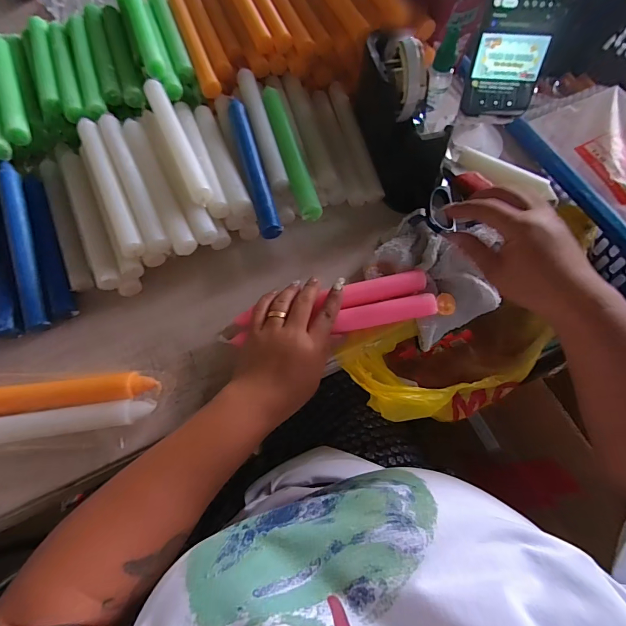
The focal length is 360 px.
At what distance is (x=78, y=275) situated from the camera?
387 mm

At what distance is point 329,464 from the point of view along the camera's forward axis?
1.312 ft

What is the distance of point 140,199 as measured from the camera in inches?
14.83

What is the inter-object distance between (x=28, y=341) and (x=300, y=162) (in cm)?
34.1

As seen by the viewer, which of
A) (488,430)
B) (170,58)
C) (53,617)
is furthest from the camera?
(488,430)

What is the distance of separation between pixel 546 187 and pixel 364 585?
44.8 centimetres

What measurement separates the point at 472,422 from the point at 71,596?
1.799 feet

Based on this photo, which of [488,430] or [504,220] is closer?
[504,220]

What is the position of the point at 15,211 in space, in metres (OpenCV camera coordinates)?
(-0.324, -0.110, 0.397)

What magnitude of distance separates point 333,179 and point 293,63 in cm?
17.7

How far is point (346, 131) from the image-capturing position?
1.542 feet

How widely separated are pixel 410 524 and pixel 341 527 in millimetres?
43

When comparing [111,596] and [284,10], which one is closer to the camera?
[111,596]

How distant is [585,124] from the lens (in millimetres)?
536

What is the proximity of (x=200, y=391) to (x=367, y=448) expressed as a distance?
0.222 metres

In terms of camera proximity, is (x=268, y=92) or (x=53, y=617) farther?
(x=268, y=92)

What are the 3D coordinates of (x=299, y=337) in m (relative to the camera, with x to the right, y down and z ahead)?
(-0.012, 0.022, 0.324)

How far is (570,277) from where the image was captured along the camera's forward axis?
27.7 cm

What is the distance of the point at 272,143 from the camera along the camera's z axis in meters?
0.413

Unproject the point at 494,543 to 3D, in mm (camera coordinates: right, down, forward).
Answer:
(107, 136, 214)

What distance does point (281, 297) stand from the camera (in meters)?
0.355

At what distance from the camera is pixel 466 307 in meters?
0.386

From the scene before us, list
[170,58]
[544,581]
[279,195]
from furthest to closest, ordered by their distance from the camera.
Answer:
1. [170,58]
2. [279,195]
3. [544,581]
